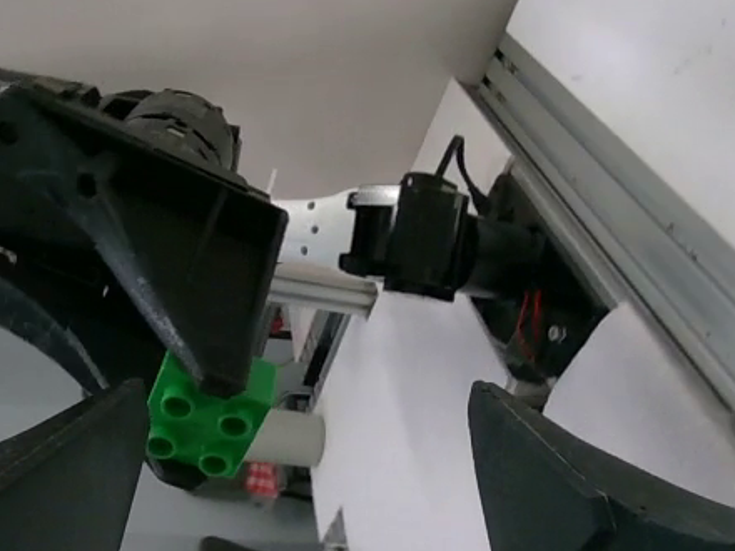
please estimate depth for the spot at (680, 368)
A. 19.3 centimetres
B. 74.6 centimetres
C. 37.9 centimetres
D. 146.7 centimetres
C. 37.9 centimetres
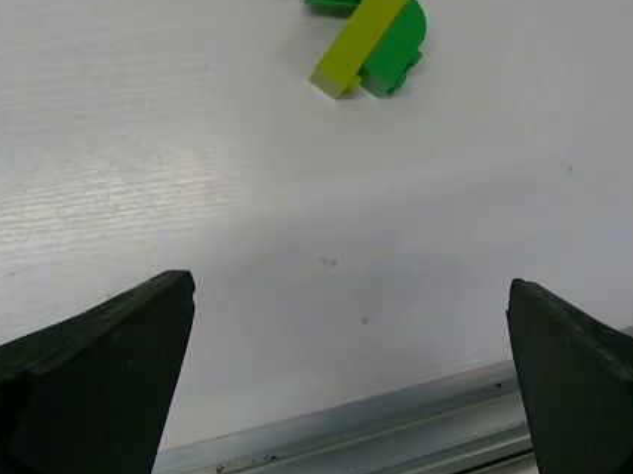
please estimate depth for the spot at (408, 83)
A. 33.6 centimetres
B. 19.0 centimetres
A. 33.6 centimetres
